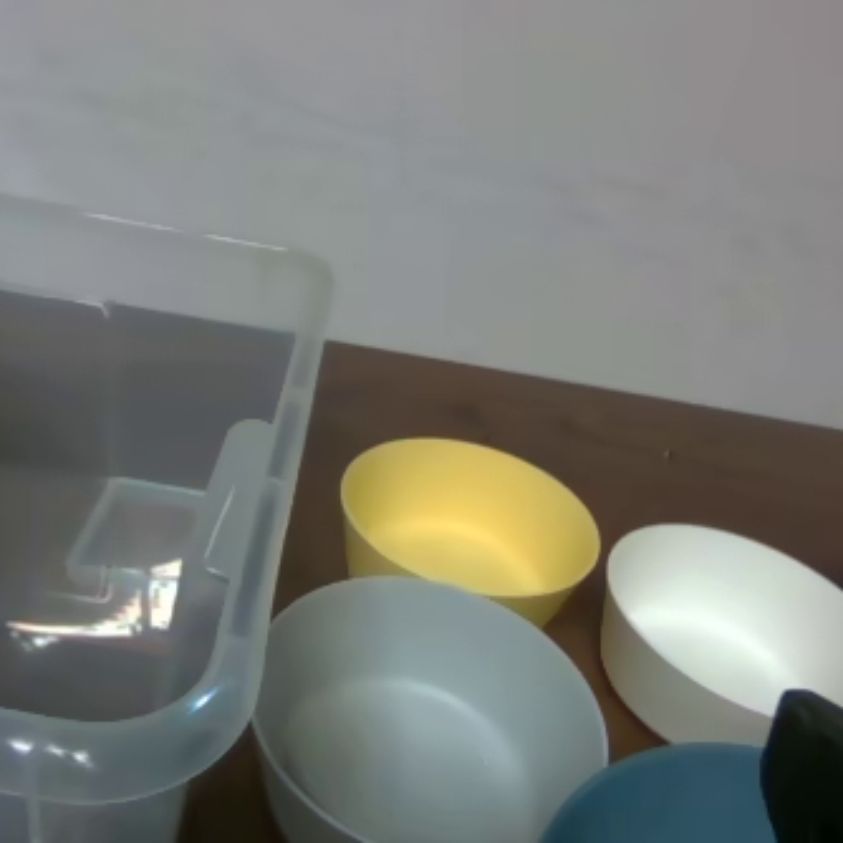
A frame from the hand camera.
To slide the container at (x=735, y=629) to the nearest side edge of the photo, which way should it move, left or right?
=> right
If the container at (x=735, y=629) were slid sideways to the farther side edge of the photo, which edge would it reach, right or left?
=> left
